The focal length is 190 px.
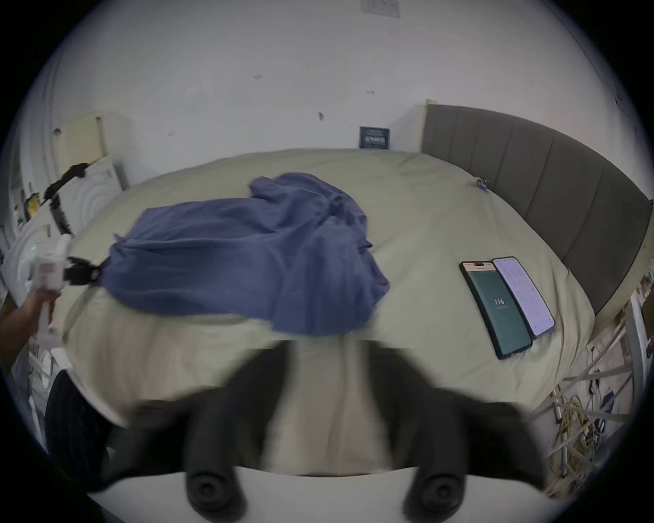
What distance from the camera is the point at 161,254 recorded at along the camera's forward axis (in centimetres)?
27.6

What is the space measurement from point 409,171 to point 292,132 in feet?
2.430

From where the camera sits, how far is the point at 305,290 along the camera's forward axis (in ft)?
0.702

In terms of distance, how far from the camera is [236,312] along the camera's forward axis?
0.690 feet

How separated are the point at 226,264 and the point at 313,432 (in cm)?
23.4

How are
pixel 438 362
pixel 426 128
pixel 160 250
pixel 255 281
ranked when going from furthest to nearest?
1. pixel 426 128
2. pixel 160 250
3. pixel 255 281
4. pixel 438 362

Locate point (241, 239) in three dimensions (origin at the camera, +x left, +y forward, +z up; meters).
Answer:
(0.136, 0.288, 0.036)

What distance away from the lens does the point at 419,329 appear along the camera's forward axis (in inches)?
7.73

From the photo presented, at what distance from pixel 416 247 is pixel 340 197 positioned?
171mm

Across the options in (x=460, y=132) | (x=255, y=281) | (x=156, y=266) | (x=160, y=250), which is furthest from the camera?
(x=460, y=132)

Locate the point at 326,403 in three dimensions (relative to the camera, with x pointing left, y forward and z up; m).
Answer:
(0.001, 0.145, -0.129)

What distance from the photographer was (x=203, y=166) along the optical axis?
79.4 cm

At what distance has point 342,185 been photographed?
1.515ft

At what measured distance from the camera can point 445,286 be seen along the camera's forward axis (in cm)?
23.7

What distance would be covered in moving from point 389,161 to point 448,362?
0.693 m

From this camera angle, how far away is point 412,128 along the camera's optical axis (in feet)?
2.961

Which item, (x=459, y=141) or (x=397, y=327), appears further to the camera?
(x=459, y=141)

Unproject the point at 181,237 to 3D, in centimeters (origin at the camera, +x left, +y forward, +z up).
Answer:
(28.8, 31.2, 4.9)

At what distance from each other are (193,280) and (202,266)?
26 mm

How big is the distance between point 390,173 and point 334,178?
0.590 ft

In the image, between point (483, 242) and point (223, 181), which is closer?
point (483, 242)

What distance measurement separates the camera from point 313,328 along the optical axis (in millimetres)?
198

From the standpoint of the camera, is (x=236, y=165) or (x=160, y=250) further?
(x=236, y=165)
